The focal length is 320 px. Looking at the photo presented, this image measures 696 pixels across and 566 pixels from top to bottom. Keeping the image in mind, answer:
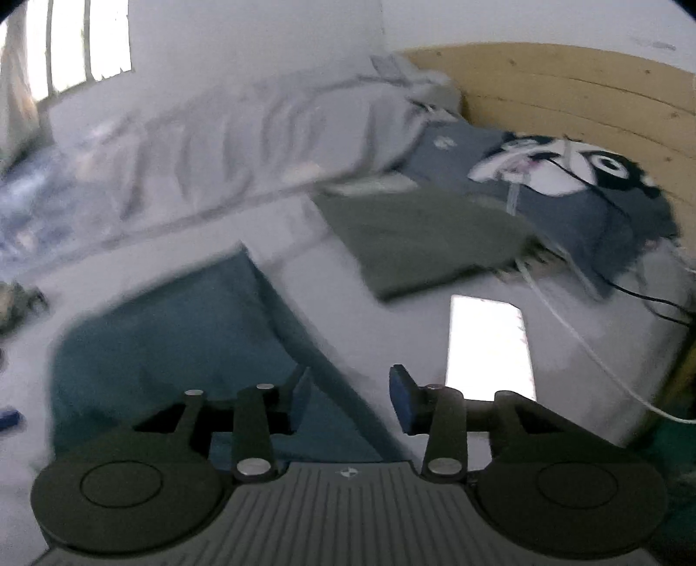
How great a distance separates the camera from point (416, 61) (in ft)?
3.29

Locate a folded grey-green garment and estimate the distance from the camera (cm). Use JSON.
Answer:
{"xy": [418, 235], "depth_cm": 42.7}

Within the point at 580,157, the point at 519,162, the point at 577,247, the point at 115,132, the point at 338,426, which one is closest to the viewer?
the point at 338,426

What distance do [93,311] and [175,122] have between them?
0.77m

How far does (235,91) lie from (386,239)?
3.212 ft

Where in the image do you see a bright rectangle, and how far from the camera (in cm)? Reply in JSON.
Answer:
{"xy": [490, 348], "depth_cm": 28.7}

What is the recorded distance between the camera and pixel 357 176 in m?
0.78

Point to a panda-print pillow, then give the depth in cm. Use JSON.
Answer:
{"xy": [566, 174], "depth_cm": 39.7}

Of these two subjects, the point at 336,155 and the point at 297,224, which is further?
the point at 336,155

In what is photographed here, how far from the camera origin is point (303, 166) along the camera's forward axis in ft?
2.54

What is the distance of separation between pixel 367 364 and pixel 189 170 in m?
0.74

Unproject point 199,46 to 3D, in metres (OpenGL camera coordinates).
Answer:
(-0.611, 1.018, -0.944)

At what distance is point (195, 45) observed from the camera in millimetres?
936

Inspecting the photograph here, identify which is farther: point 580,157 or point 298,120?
point 298,120

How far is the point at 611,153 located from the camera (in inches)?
15.72

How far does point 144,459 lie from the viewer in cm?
5.1

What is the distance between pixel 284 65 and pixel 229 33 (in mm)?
293

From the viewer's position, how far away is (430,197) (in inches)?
21.17

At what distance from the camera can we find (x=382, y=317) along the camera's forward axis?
0.34 metres

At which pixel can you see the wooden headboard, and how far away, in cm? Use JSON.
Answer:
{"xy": [566, 87], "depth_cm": 55.3}

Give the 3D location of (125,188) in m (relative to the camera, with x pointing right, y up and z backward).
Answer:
(-0.589, 0.280, -0.681)
